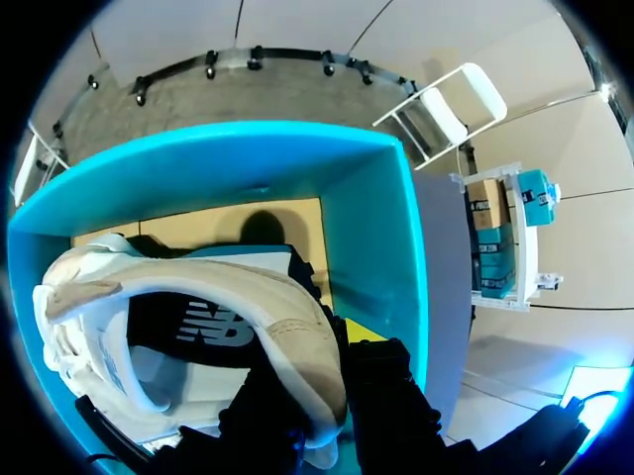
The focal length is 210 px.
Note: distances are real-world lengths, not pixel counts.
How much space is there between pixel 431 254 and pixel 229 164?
1.029 feet

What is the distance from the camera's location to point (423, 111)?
5.009 feet

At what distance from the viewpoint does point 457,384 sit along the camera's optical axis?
0.36 m

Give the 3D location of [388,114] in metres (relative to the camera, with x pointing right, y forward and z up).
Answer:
(0.384, 1.162, 0.862)

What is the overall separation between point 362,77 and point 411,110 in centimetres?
52.4

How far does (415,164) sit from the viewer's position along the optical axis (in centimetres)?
137.1

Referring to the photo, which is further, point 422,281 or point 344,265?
point 344,265

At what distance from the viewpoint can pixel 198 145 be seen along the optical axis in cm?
7.5

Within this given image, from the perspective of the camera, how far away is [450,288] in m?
0.33

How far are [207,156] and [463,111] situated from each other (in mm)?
2308

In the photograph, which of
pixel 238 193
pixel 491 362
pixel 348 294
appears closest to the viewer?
pixel 238 193

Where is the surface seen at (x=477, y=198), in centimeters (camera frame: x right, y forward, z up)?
(85.2, 97.4, 26.1)

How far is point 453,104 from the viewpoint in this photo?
142.3 cm

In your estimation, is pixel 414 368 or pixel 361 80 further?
pixel 361 80

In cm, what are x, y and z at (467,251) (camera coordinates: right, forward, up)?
(27.7, 36.1, -1.7)

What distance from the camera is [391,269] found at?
132mm

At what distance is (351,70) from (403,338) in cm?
180.0

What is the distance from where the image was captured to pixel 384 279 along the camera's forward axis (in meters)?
0.14

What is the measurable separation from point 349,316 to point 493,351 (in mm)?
1856

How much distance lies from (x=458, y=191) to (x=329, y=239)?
1.020ft

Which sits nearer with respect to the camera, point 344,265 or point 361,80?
point 344,265

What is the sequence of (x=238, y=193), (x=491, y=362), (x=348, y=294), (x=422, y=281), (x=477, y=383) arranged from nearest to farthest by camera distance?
(x=422, y=281) < (x=238, y=193) < (x=348, y=294) < (x=477, y=383) < (x=491, y=362)

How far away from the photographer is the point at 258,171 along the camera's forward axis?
0.416 ft
